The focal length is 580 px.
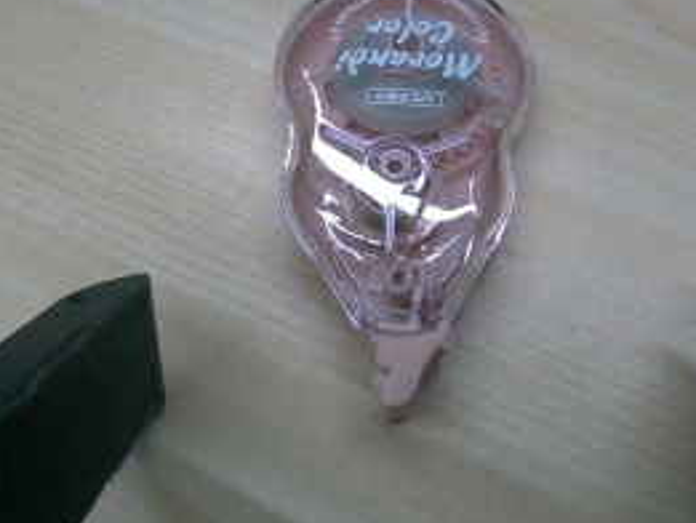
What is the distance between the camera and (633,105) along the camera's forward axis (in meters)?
0.123

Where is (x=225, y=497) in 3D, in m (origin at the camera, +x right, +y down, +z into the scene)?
(-0.019, 0.038, 0.094)

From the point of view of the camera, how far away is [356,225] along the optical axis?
10.2 centimetres

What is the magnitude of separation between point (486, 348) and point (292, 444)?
0.037 metres

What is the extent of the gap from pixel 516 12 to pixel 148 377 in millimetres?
116

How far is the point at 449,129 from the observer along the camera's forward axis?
0.107 metres

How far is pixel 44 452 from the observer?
0.063 metres

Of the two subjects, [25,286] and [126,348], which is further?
[25,286]

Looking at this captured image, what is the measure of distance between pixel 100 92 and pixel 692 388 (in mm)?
135

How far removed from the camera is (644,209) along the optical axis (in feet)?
0.366

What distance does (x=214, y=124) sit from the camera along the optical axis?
0.418 ft

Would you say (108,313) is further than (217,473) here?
No

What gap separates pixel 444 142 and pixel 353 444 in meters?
0.056

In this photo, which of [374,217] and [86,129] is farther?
[86,129]

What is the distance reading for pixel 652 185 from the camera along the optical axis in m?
0.114

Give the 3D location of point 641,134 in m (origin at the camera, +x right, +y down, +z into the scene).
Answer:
(0.063, -0.027, 0.119)

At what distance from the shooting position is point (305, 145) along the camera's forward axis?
0.358ft
